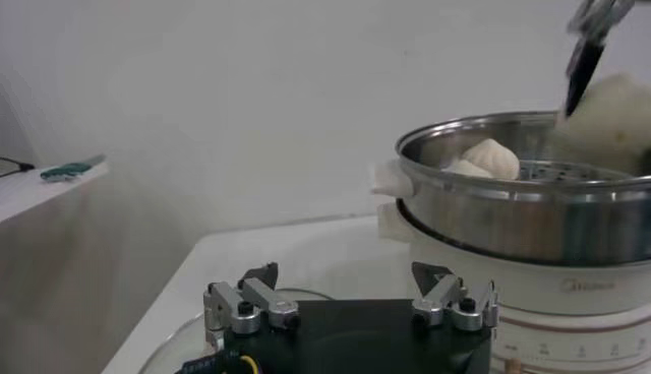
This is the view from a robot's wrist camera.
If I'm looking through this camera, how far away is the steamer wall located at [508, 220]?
0.271m.

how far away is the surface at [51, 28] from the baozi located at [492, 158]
0.778m.

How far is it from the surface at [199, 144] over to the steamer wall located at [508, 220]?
0.591m.

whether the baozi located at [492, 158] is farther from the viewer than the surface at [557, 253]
Yes.

